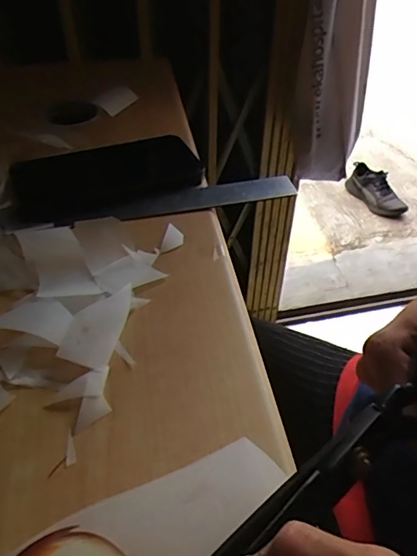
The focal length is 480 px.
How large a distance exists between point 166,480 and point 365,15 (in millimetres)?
692

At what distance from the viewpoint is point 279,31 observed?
74.8 cm

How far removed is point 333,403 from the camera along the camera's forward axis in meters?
0.458

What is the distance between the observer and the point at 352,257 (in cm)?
149.6

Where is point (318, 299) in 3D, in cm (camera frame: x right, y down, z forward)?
(31.3, 6.1, 136.0)

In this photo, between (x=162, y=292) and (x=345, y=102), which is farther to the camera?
(x=345, y=102)

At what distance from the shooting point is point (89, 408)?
25.9 cm

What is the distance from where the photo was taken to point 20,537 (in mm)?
213

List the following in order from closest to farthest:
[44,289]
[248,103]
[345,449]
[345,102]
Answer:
[345,449] < [44,289] < [345,102] < [248,103]

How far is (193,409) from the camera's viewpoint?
0.263 m

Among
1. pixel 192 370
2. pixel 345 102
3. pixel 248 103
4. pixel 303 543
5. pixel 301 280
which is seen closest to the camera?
pixel 303 543

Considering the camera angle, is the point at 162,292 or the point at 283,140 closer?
the point at 162,292

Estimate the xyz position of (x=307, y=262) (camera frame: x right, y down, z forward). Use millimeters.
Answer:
(299, -47, 1455)

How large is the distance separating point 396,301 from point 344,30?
0.866 metres

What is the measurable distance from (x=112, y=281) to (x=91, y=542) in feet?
0.537

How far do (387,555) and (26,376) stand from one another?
20.2 centimetres

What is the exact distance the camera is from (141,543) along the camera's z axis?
20.7 centimetres

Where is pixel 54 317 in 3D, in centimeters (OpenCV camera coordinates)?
(-9.3, 2.4, 29.1)

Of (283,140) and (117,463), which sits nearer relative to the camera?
(117,463)

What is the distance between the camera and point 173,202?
1.290 ft

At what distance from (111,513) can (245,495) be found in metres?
0.062

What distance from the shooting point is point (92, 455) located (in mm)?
243

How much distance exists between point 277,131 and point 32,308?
0.696 metres
